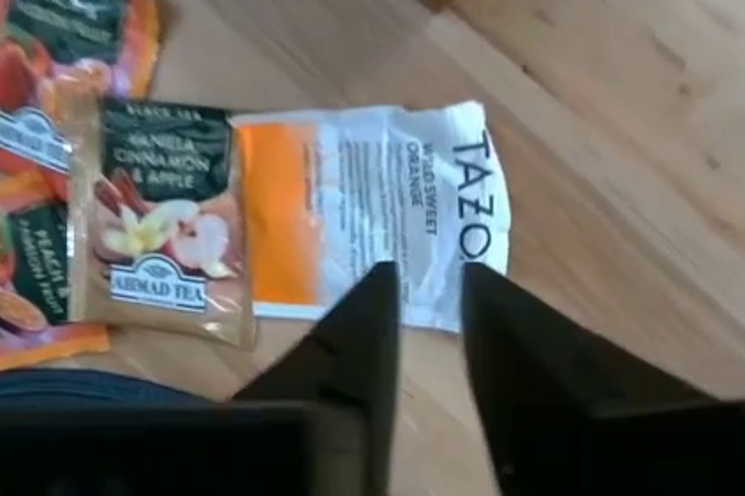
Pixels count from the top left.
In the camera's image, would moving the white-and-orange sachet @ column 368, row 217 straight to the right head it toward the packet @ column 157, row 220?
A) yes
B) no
B
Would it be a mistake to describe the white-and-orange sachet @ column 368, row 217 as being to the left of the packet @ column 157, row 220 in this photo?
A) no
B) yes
B
